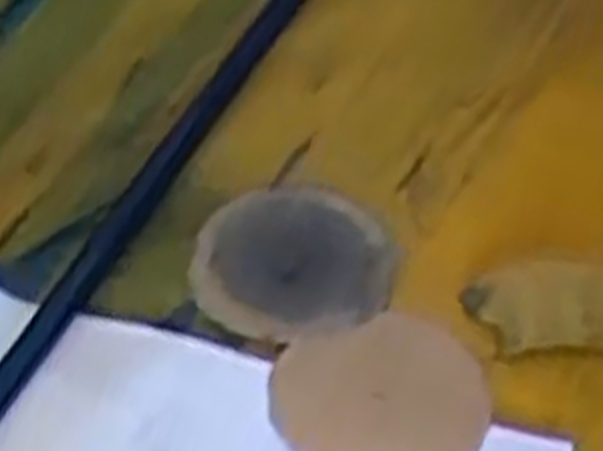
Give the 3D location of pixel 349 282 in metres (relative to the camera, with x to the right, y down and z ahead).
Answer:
(0.014, 0.017, 0.435)

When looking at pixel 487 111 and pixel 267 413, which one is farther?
pixel 487 111

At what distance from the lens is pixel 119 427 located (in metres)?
0.408

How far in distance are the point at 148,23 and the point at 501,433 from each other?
0.205 m

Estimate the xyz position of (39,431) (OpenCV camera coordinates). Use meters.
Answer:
(-0.072, 0.056, 0.409)

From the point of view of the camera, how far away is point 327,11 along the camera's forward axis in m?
0.513

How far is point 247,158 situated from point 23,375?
4.03 inches

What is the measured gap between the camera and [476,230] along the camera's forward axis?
0.451m

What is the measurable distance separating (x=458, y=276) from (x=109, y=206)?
0.110 meters

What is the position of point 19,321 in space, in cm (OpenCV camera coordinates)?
(-8.1, 2.7, 42.7)

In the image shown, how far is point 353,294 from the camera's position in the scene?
0.434 meters

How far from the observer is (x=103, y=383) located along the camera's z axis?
16.43 inches

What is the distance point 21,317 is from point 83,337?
0.019 m

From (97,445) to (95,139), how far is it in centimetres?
11.4

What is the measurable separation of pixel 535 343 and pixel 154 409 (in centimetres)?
10.7

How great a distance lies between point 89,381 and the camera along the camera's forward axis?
1.373 ft

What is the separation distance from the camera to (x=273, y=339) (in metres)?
0.423

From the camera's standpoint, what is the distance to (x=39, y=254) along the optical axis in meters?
0.447

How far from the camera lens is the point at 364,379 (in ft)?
1.354

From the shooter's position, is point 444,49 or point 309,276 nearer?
point 309,276
